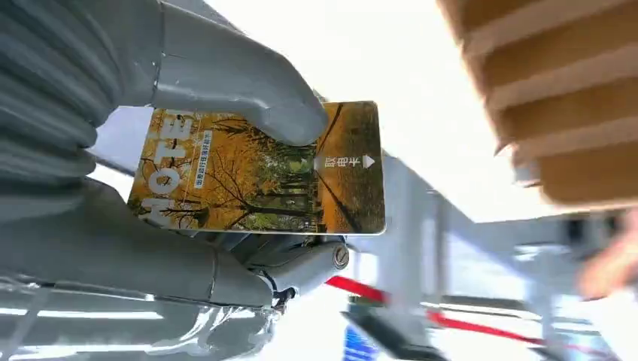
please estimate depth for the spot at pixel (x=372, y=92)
around 30.3 centimetres

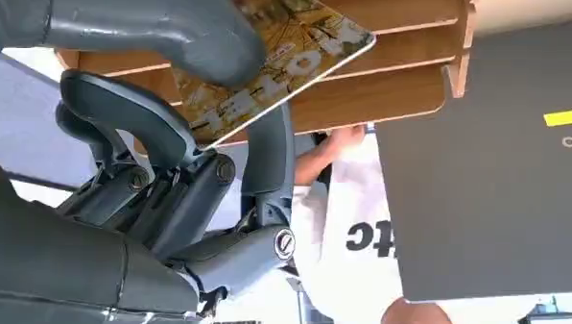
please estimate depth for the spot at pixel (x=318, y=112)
around 24.2 centimetres

